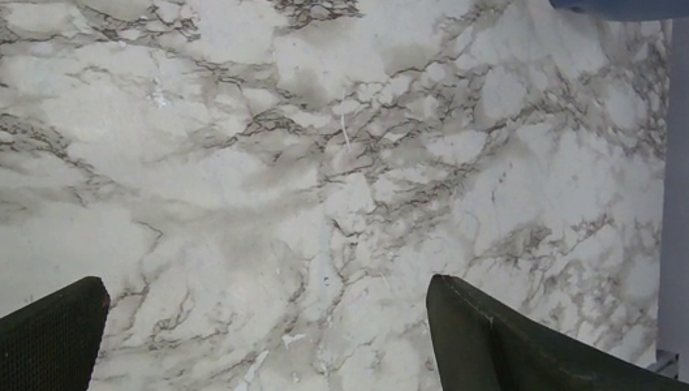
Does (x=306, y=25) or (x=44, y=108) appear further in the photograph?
(x=306, y=25)

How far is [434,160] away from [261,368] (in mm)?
201

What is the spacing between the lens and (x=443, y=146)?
43.7 centimetres

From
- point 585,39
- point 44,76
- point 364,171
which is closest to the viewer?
point 44,76

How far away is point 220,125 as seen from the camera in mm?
301

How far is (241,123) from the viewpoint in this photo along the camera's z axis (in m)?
0.31

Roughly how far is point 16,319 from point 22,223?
0.15 metres

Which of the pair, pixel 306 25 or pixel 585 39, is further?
pixel 585 39

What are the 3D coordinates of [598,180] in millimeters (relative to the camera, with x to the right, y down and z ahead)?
(269, -15, 627)

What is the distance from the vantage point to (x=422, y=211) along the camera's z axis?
1.390ft

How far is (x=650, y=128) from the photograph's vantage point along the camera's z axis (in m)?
0.72

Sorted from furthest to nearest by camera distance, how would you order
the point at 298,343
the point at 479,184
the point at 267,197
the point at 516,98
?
the point at 516,98
the point at 479,184
the point at 298,343
the point at 267,197

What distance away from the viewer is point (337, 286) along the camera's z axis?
36.7 cm

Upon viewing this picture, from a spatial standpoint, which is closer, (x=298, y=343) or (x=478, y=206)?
(x=298, y=343)

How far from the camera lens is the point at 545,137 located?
543mm

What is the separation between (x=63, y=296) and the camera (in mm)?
117

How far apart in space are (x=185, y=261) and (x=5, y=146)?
0.10 metres

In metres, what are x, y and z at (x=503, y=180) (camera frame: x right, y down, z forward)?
(0.134, -0.012, 0.497)

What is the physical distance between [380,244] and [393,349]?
8.0 cm

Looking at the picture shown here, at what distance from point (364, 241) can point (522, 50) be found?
24.4 cm

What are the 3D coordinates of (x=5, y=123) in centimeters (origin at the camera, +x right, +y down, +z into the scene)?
(-14.3, -3.1, 22.7)

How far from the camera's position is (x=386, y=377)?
0.41m

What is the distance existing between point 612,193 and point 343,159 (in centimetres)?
41.6
